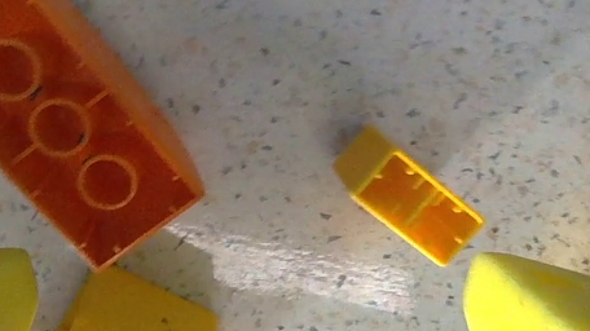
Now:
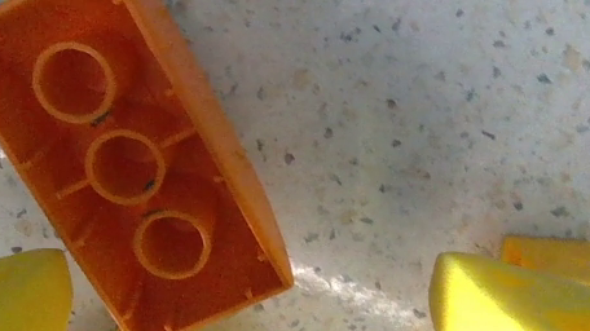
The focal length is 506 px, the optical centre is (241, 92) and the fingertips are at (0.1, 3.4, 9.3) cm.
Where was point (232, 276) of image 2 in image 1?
[158, 198]
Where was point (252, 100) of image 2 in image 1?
[157, 67]
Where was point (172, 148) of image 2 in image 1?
[94, 107]
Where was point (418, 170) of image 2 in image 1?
[297, 99]
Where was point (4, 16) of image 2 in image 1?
out of view
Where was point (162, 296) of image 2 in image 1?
[109, 226]
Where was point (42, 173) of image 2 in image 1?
out of view
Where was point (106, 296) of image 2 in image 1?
[65, 231]
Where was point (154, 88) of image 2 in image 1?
[75, 67]
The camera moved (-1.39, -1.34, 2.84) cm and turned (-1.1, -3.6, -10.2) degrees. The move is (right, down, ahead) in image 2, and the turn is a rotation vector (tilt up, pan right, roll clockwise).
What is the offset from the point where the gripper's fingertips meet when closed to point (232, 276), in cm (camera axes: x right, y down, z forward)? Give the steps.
Match in image 1: (158, 198)
Lens distortion: small
Corrected for the turn = (158, 198) rotated by (1.1, 3.6, 10.2) degrees = (174, 174)
Disparity in y = 174 − 276 = -102 px
Pixels from centre = 174 − 92 = 82 px
Depth = (focal length × move down − pixels from centre × move ahead) ÷ disparity = (506 × (-1.34) − 82 × 2.84) ÷ (-102) = (-678.04 − 232.88) ÷ (-102) = -910.92 ÷ (-102) = 8.9 cm
Right of the camera = (x − centre x) × depth ÷ focal length = (232 − 241) × 8.9 ÷ 506 = -0.2 cm
Down from the camera = (y − centre y) × depth ÷ focal length = (276 − 92) × 8.9 ÷ 506 = 3.2 cm
From the fingertips = (right, down, depth) − fingertips = (-0.2, 3.2, 8.9) − (0.1, 3.4, 9.3) = (-0.3, -0.2, -0.4) cm
If I closed now, would that point be between the fingertips? yes
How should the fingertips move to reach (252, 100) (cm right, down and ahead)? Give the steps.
Match in image 1: (157, 67)
Lens distortion: small
Corrected for the turn = (157, 67) rotated by (1.1, 3.6, 10.2) degrees = (196, 46)
Disparity in x = 196 − 252 = -56 px
Pixels from centre = 196 − 241 = -45 px
Depth = (focal length × move right − pixels from centre × move ahead) ÷ disparity = (506 × (-1.39) − (-45) × 2.84) ÷ (-56) = (-703.34 − (-127.8)) ÷ (-56) = -575.54 ÷ (-56) = 10.3 cm
Right of the camera = (x − centre x) × depth ÷ focal length = (252 − 241) × 10.3 ÷ 506 = 0.2 cm
Down from the camera = (y − centre y) × depth ÷ focal length = (100 − 92) × 10.3 ÷ 506 = 0.2 cm
From the fingertips = (right, down, depth) − fingertips = (0.2, 0.2, 10.3) − (0.1, 3.4, 9.3) = (0.1, -3.2, 1.0) cm
If I closed now, would that point be between the fingertips? no
